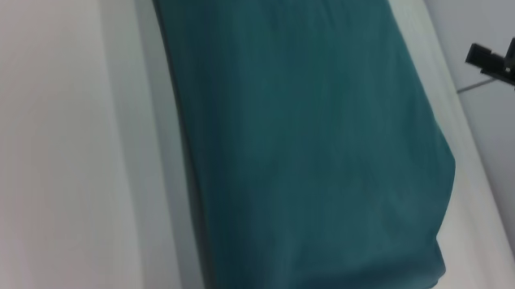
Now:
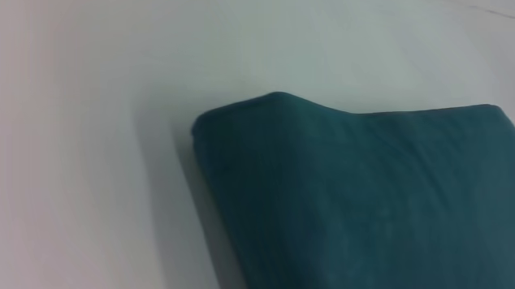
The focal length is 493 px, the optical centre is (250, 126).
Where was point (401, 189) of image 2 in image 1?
[308, 1]
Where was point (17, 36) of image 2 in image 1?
out of view
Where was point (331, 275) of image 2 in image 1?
[247, 27]
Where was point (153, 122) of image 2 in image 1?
out of view
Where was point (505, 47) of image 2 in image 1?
out of view
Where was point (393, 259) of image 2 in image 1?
[293, 42]
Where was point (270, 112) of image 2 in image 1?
out of view
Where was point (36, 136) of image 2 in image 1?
out of view
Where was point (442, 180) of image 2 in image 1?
[337, 12]
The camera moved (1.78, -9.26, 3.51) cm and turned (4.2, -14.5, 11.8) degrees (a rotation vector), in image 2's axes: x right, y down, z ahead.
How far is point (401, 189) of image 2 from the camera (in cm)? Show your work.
Same point in image 1: (308, 1)
Lens distortion: small
Without the rotation = (308, 1) rotated by (-4.2, 14.5, -11.8) degrees = (413, 10)
Disparity in y = 10 - 189 = -179 px
Pixels from centre = 10 - 126 = -116 px
Depth = (focal length * move down - pixels from centre * move ahead) / disparity = (493 * (-9.26) - (-116) * 3.51) / (-179) = (-4565.18 - (-407.16)) / (-179) = -4158.02 / (-179) = 23.2 cm
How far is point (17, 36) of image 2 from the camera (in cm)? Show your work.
Same point in image 1: out of view, so can't triangulate
Depth ≈ 21.3 cm
